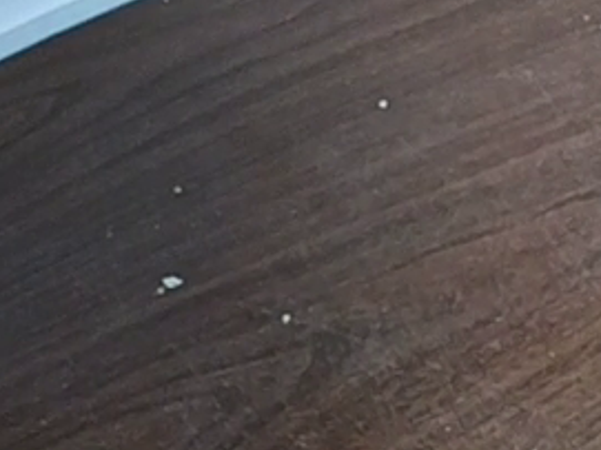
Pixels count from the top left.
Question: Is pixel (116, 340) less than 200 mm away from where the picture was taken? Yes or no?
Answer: no

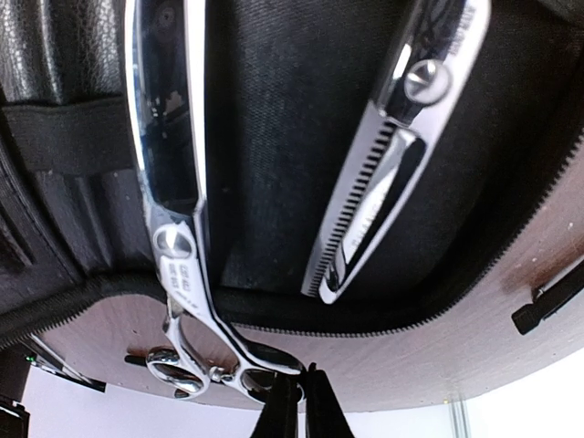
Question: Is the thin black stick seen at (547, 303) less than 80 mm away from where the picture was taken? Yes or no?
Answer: no

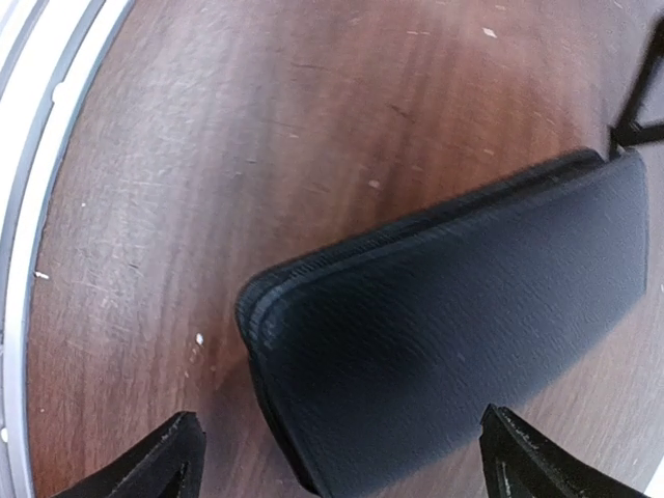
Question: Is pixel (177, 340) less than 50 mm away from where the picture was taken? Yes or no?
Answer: no

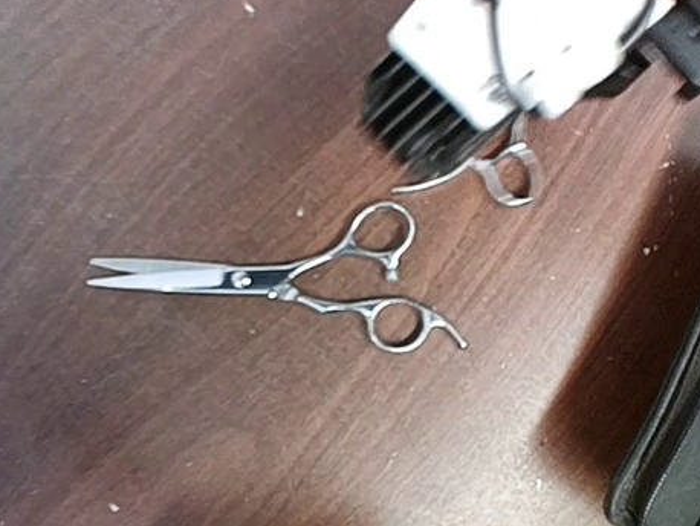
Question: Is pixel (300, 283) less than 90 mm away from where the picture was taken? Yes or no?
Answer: no

